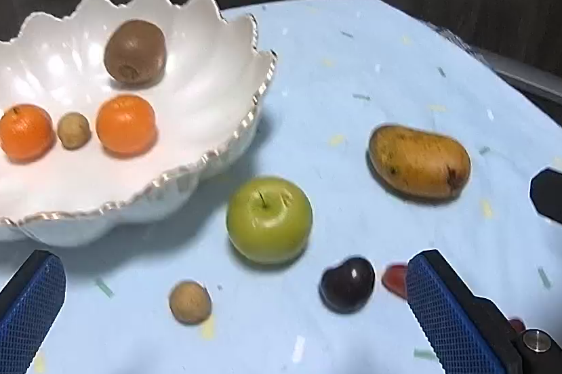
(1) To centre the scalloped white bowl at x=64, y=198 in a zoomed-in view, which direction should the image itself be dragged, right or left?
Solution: right
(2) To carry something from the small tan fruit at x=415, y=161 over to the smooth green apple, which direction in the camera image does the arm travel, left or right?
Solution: left
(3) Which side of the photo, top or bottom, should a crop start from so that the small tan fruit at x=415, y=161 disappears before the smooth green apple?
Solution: top
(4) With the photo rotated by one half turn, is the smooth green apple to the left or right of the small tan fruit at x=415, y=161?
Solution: right
